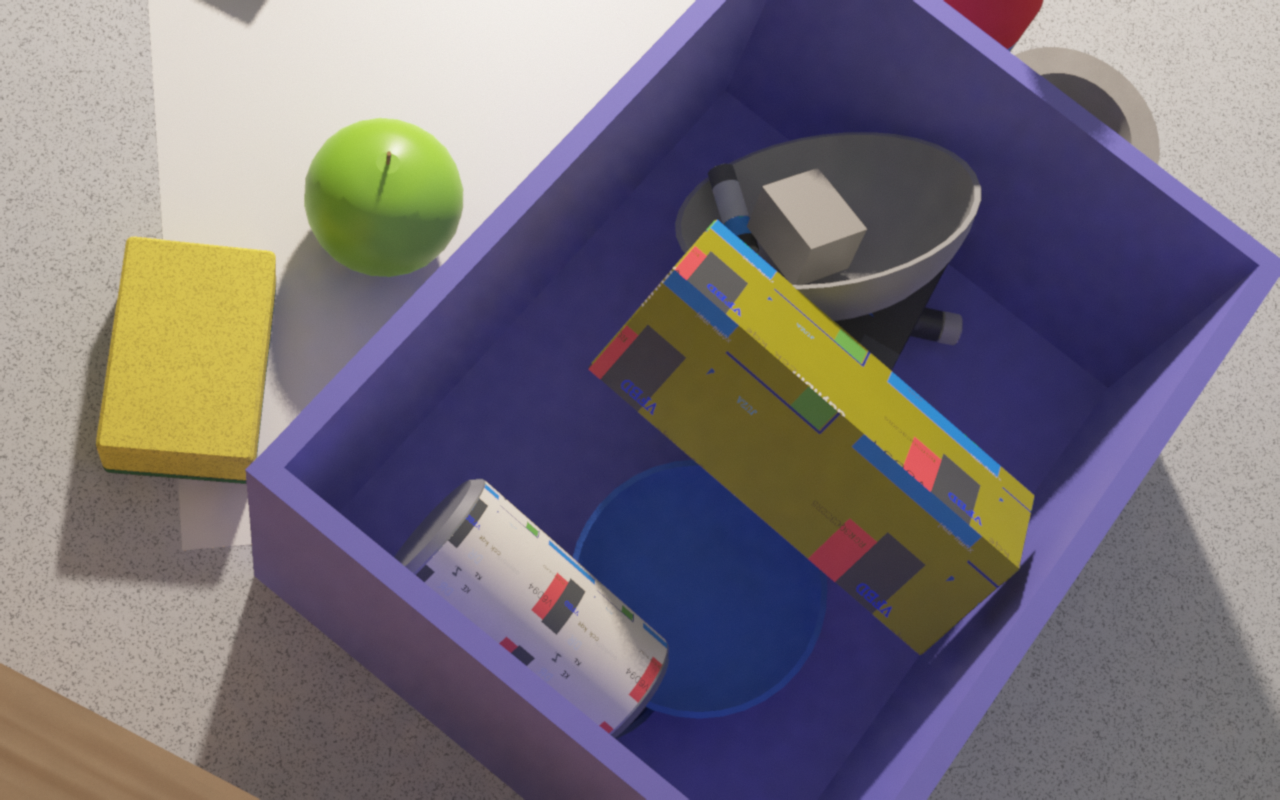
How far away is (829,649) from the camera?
89.5 cm

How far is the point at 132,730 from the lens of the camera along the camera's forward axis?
0.819 m

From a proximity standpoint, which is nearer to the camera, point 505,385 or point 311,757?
point 311,757

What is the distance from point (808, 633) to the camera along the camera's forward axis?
0.837 meters

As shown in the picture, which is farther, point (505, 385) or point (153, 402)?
point (505, 385)

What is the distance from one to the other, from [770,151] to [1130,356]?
228 millimetres

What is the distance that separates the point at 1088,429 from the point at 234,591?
1.508 feet

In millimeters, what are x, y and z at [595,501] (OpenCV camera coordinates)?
(-23, 53, 899)

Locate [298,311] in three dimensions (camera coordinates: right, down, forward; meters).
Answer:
(-0.180, -0.047, 0.908)

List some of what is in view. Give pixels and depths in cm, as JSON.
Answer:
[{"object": "sponge", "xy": [187, 361], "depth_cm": 84.7}, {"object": "block", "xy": [806, 227], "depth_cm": 85.5}]

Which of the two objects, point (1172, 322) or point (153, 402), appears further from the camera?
point (1172, 322)

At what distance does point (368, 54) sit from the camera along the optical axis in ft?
3.180

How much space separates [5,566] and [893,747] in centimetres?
43.3

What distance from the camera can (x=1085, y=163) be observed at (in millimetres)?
852

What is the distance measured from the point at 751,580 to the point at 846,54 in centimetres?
28.1

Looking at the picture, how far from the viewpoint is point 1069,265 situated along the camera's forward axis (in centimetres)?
92.0

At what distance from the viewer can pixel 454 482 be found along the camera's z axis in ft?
2.914

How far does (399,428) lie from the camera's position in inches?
33.69
